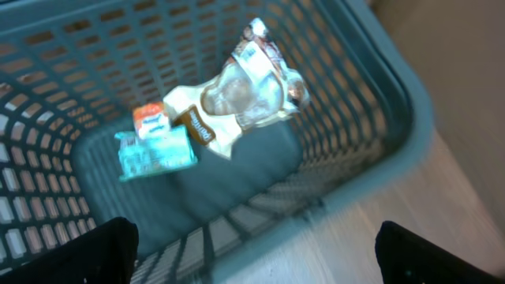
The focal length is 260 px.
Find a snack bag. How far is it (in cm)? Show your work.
Location: (251, 97)
Opposite edges: (188, 130), (284, 59)
Span in the image = sqrt((284 - 188)**2 + (130 - 59)**2) = 119 px
True span ~ 19.2 cm
Depth = focal length * true span / span in the image = 260 * 19.2 / 119 = 41.9 cm
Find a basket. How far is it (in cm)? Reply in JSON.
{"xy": [97, 54], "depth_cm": 30.0}
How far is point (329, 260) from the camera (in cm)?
46.7
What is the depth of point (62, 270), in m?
0.063
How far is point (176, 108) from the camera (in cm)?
43.6
